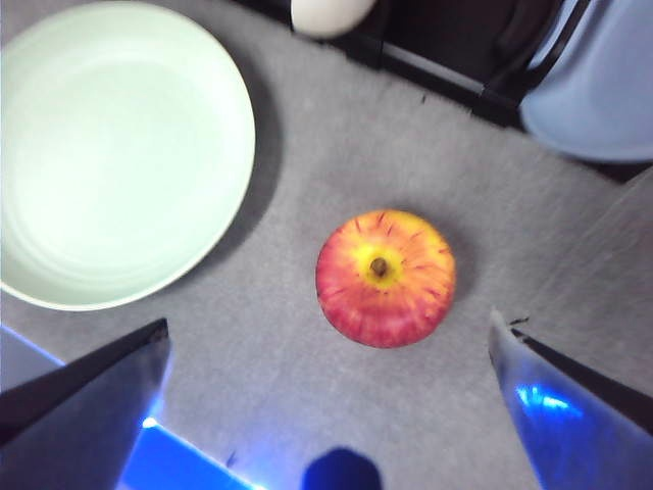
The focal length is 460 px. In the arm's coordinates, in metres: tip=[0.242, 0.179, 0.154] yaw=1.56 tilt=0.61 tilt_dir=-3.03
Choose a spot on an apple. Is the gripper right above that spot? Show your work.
Apple: at (386, 264)
Where the gripper would land: (348, 341)
Gap right in the image ~ 0.019 m
Gap up in the image ~ 0.037 m
Image right, in the arm's axes = (cos(yaw), sin(yaw)) = (cos(1.56), sin(1.56)) = (0.011, 1.000)
Image up, in the arm's axes = (-sin(yaw), cos(yaw)) = (-1.000, 0.011)
Move = gap right * image right + gap up * image up = 0.019 * (0.011, 1.000) + 0.037 * (-1.000, 0.011) = (-0.037, 0.019) m
Target = tip + move = (0.242, 0.179) + (-0.037, 0.019) = (0.205, 0.198) m
Length of the move = sqrt((-0.037)**2 + 0.019**2) = 0.042 m
Lined up (within 0.02 m)? 0.042 >= 0.02, so no
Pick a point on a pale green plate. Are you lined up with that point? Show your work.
Pale green plate: at (128, 119)
Where the gripper would land: (348, 341)
Gap right in the image ~ -0.153 m
Gap up in the image ~ 0.148 m
Image right, in the arm's axes = (cos(yaw), sin(yaw)) = (cos(1.56), sin(1.56)) = (0.011, 1.000)
Image up, in the arm's axes = (-sin(yaw), cos(yaw)) = (-1.000, 0.011)
Move = gap right * image right + gap up * image up = -0.153 * (0.011, 1.000) + 0.148 * (-1.000, 0.011) = (-0.150, -0.151) m
Target = tip + move = (0.242, 0.179) + (-0.150, -0.151) = (0.092, 0.028) m
Length of the move = sqrt((-0.150)**2 + (-0.151)**2) = 0.213 m
Lined up (within 0.02 m)? 0.213 >= 0.02, so no
